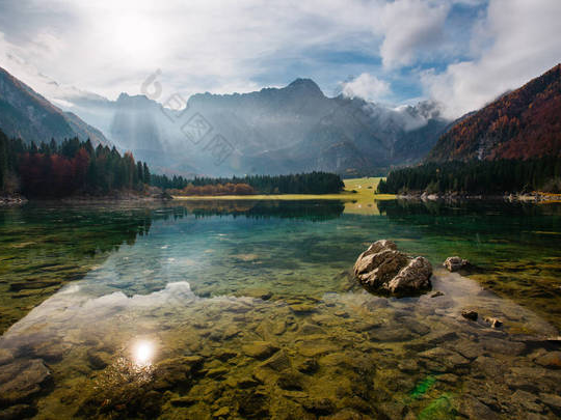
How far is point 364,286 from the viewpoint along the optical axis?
16.7 metres

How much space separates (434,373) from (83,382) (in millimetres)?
9670

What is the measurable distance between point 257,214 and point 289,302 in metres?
57.9

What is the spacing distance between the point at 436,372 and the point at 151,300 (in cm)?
1240

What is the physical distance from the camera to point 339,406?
7.00 m

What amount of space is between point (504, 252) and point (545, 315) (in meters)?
16.1

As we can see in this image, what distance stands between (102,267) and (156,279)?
18.7 feet

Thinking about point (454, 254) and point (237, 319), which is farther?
point (454, 254)

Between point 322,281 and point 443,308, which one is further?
point 322,281

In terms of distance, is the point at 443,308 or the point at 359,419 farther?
the point at 443,308

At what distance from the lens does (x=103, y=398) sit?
712cm

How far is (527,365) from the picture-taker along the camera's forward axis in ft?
28.1

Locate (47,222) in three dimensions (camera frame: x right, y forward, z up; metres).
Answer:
(-38.58, 47.82, -2.14)

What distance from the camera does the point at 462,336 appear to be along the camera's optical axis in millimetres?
10354

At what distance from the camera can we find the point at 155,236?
3519 cm

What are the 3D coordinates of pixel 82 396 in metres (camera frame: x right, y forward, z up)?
(-4.93, 7.20, -4.67)

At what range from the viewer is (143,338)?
10.3 m

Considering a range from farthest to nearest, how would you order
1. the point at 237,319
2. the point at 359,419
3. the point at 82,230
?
the point at 82,230 > the point at 237,319 > the point at 359,419

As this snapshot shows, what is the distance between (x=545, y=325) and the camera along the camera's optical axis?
11220mm

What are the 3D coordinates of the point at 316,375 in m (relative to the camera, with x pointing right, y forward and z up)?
(1.01, 8.23, -4.73)

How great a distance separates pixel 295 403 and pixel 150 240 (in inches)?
1177

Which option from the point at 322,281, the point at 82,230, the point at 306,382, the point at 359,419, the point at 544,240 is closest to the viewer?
the point at 359,419

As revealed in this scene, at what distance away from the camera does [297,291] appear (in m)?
15.8
